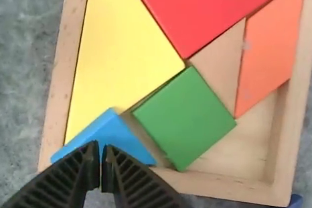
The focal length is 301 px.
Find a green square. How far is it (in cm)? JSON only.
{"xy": [183, 116], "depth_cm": 14.4}
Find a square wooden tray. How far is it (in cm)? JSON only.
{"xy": [59, 76], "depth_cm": 13.9}
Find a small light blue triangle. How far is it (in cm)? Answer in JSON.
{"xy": [103, 135], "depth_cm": 13.5}
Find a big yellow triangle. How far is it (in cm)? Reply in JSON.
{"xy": [117, 58], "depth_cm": 14.2}
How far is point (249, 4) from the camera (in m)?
0.15
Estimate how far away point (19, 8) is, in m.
0.14
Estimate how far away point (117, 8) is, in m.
0.14
